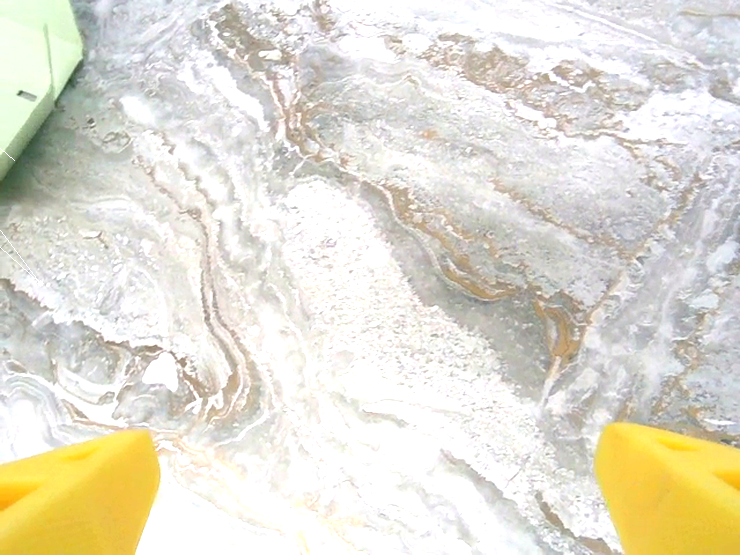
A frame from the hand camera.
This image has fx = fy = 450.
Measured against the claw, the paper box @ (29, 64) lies left.
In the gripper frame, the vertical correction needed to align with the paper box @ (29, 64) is 7 cm up.
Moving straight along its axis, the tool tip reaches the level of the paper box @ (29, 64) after 29 cm.
